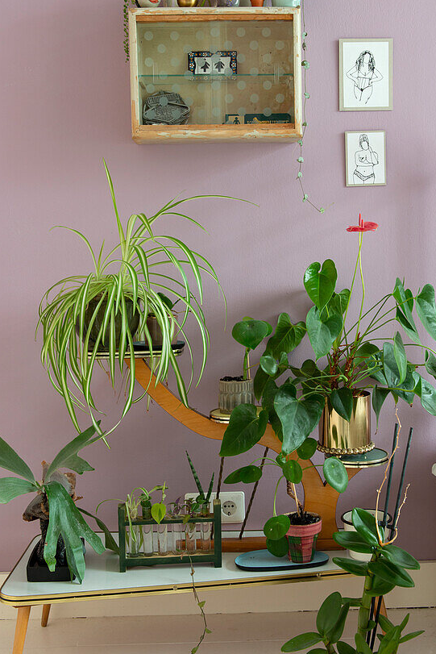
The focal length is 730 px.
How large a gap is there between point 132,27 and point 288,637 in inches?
68.3

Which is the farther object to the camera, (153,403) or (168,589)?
(153,403)

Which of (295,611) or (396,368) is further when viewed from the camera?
(295,611)

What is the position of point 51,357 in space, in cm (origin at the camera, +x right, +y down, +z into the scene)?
(-42, 8, 187)

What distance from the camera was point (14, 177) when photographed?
215cm

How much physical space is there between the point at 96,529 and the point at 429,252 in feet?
4.24

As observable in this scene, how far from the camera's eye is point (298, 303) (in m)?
2.19

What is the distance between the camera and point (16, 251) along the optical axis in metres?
2.17

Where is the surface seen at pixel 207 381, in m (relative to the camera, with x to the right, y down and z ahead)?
(-0.03, 0.16, 2.21)

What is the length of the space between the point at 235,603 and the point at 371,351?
0.89m

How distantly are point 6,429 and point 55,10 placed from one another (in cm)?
123

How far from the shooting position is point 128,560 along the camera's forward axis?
1965 millimetres

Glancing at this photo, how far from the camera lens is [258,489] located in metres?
2.23

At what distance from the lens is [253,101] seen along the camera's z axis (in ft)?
6.67

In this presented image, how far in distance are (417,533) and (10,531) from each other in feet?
4.05

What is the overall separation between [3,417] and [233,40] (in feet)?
4.20

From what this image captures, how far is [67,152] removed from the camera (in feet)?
7.04

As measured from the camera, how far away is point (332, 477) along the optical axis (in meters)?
1.71

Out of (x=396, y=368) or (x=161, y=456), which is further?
(x=161, y=456)

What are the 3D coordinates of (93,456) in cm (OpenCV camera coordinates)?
(-37, 38, 222)

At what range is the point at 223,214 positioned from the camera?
7.13ft
